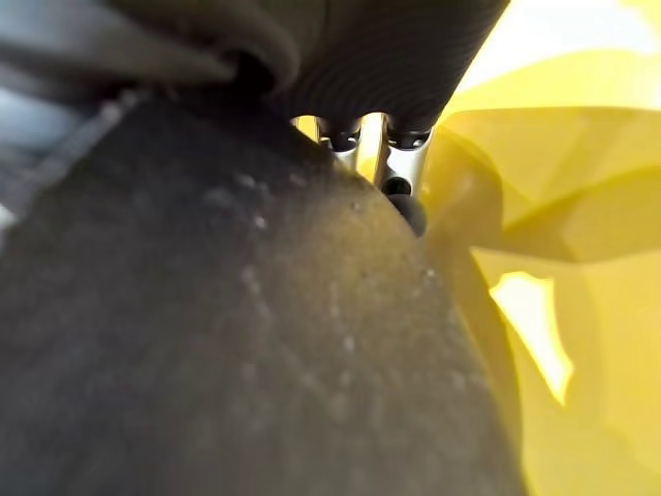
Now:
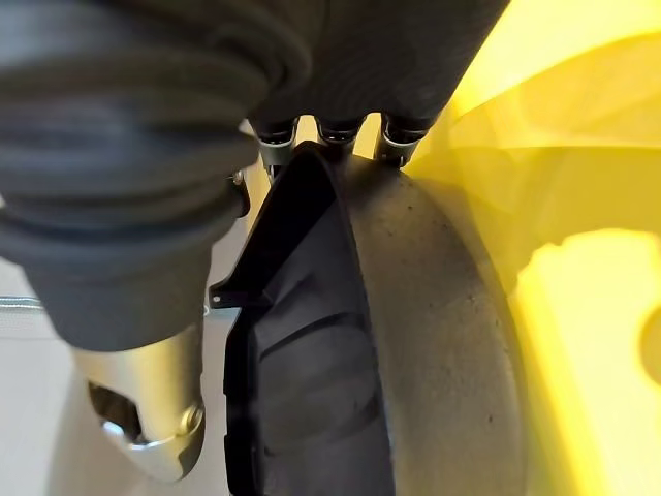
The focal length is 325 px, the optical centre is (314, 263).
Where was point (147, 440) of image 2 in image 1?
moved
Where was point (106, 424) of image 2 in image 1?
moved
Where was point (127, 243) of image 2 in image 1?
moved
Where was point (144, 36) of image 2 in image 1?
on the gripper
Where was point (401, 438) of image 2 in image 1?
moved
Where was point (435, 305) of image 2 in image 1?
moved
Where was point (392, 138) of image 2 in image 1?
on the gripper
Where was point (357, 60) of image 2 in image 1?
on the gripper
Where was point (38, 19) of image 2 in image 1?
moved
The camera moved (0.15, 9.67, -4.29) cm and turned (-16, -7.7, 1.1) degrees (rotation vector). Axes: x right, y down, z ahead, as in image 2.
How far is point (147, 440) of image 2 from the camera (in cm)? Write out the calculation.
In image 1: it moved, so can't triangulate
Depth by eye ≈ 8.9 cm
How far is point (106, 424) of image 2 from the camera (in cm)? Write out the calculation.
In image 1: it moved, so can't triangulate
Depth by eye ≈ 8.1 cm
